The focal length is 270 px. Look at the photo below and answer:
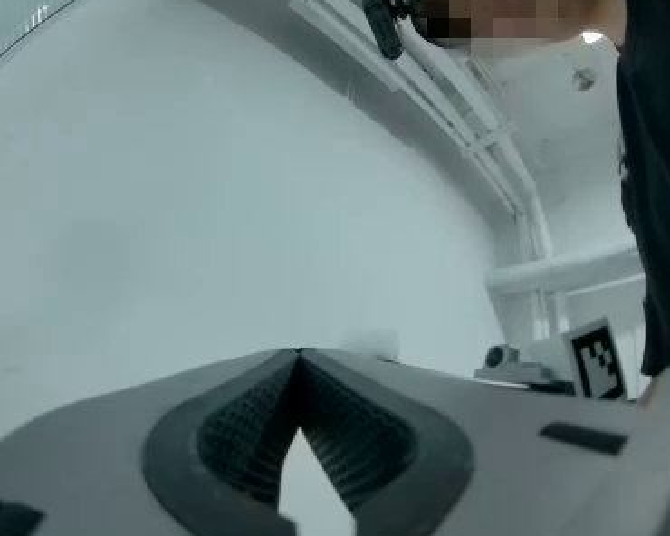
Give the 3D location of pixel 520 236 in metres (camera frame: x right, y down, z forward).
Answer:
(1.559, -0.208, 2.123)

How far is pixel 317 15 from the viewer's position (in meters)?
0.99

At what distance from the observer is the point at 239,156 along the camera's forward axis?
87.2cm

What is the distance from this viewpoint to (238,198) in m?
0.85

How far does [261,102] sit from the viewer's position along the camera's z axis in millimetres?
969

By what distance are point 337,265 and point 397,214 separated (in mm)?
535

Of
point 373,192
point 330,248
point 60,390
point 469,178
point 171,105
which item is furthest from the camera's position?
point 469,178

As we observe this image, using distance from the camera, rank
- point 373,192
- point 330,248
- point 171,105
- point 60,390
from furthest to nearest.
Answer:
point 373,192 > point 330,248 > point 171,105 > point 60,390

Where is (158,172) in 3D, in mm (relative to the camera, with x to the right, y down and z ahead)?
(-527, -271, 675)

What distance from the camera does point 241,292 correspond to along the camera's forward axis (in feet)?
2.67

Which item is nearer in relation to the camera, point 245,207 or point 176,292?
point 176,292

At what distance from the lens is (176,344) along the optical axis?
66.4 centimetres

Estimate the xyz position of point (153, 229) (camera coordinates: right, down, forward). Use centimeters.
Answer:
(-50.5, -9.3, 65.4)

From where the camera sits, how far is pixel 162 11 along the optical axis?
26.87 inches

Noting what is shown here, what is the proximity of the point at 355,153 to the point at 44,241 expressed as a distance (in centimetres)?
130.4

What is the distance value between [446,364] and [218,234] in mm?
1369

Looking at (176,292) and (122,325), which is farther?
(176,292)

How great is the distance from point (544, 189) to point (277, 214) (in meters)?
2.44

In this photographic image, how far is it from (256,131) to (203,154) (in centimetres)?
25.8

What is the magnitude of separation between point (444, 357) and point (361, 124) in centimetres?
137.1

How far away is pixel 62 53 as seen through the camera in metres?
0.37

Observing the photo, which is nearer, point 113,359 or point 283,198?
point 113,359

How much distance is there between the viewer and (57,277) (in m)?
0.47
